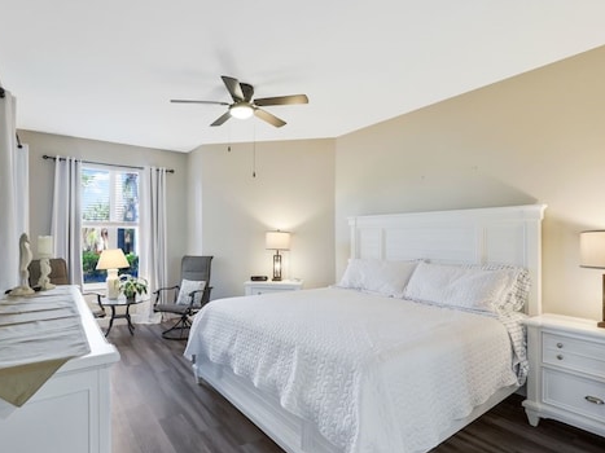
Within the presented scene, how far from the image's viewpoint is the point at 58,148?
4318mm

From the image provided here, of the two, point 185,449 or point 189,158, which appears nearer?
point 185,449

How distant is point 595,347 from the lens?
2.24 meters

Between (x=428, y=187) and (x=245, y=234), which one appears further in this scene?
(x=245, y=234)

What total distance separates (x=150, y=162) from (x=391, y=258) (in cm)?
385

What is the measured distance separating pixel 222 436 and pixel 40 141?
440cm

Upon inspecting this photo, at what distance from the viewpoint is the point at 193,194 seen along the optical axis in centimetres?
525

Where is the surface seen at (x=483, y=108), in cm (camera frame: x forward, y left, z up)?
(333, -166, 109)

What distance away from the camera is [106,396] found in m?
0.94

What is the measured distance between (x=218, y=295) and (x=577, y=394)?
4.04 m

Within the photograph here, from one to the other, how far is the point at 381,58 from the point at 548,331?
2317mm

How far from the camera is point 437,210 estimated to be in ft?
11.9

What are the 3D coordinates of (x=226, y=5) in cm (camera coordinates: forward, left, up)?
(203, 47, 131)

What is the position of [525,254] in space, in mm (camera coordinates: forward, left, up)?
(2889, -1803, -239)

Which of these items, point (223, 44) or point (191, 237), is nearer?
point (223, 44)

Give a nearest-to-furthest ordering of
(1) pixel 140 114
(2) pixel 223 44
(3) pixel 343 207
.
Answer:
(2) pixel 223 44 → (1) pixel 140 114 → (3) pixel 343 207

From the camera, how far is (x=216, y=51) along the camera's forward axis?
2.47m

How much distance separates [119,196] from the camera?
491cm

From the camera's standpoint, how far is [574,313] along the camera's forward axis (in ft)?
9.01

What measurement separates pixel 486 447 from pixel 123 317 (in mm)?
4615

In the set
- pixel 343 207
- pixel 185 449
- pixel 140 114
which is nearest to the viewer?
pixel 185 449

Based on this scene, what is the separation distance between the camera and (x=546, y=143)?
2955 mm

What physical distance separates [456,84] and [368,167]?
1.36 metres
